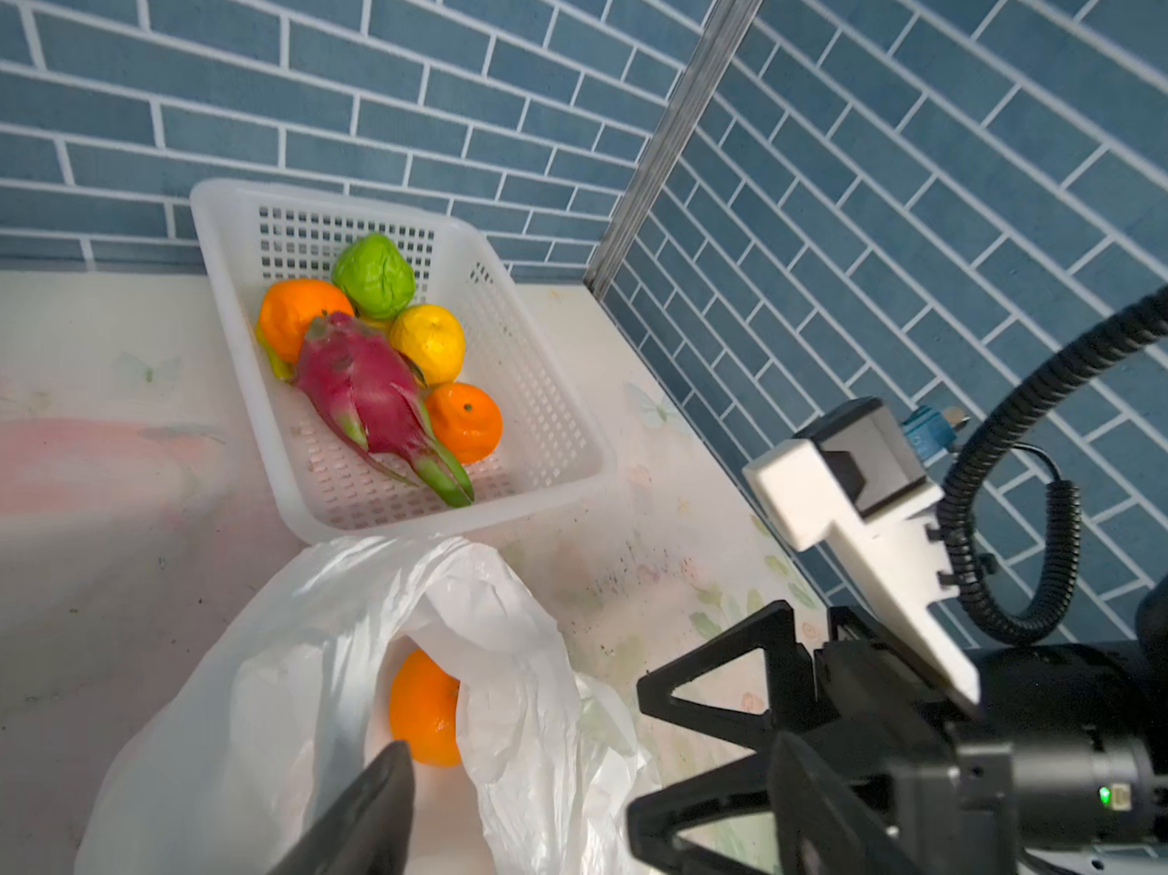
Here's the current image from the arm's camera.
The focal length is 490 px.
Check whether the small orange at (466, 419) measures more than 0.057 m from side to side. (yes/no)
=> yes
I want to know how far the small orange at (466, 419) is from the dragon fruit at (353, 372).
=> 0.106 m
the dragon fruit at (353, 372) or the small orange at (466, 419) nearer to camera
=> the dragon fruit
